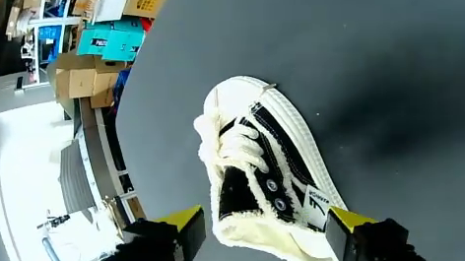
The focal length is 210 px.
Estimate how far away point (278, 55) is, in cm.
23.2
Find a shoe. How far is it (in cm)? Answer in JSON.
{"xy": [263, 164], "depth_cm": 17.4}
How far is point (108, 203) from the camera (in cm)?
102.4
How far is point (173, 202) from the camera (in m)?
0.433
